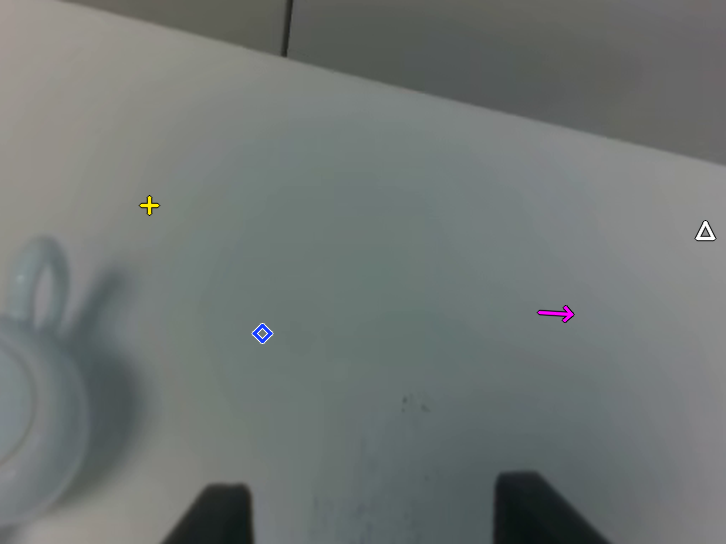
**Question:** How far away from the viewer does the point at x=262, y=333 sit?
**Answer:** Approximately 366 millimetres.

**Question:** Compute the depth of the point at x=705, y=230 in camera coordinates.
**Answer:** Approximately 416 millimetres.

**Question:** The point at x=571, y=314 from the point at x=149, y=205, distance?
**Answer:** Approximately 196 millimetres.

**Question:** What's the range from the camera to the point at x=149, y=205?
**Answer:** Approximately 381 millimetres.

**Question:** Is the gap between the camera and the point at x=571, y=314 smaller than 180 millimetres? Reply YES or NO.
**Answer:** NO.

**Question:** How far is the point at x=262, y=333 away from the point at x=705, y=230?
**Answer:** Approximately 216 millimetres.

